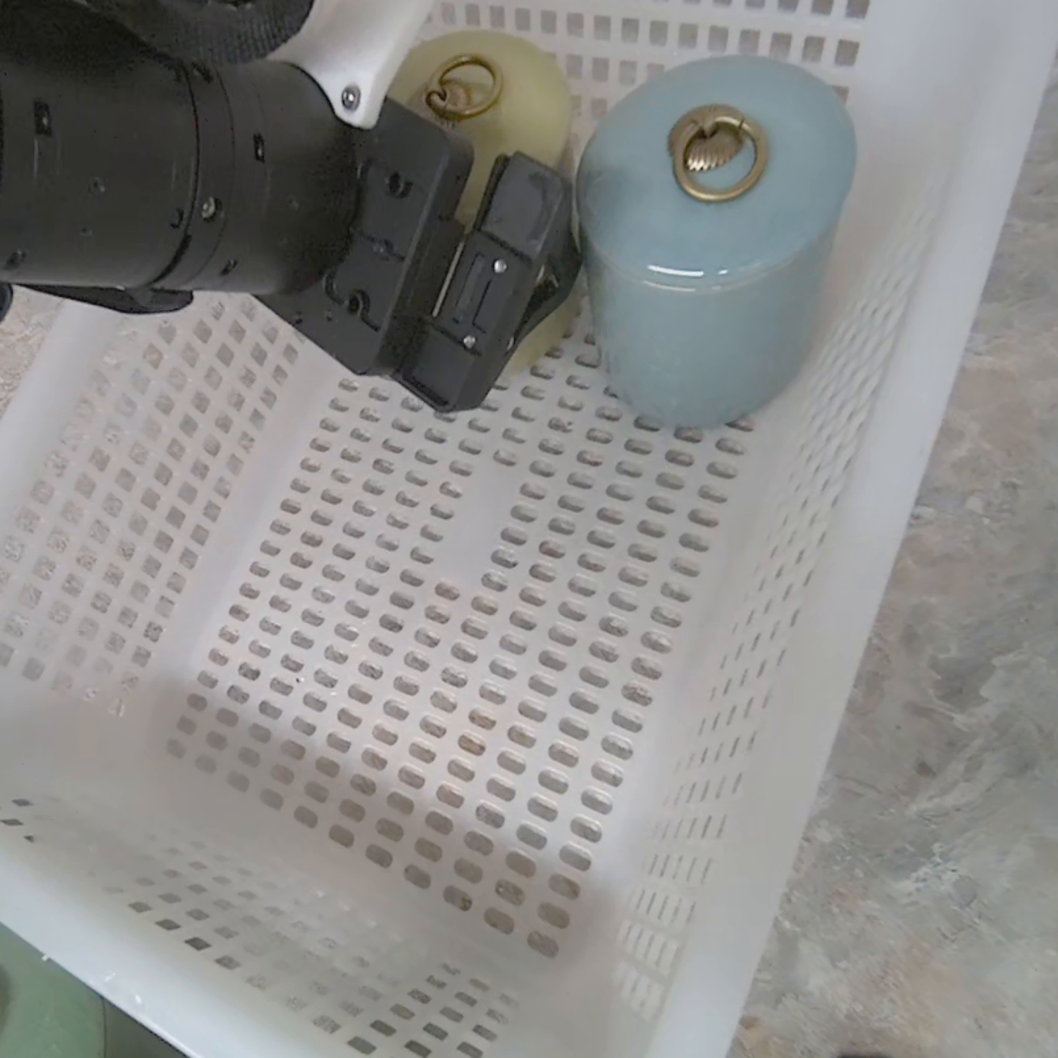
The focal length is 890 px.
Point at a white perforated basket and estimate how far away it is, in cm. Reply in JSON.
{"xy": [1002, 159], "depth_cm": 23.1}
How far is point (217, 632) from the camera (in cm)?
37.8
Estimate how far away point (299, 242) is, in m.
0.245
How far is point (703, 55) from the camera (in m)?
0.313
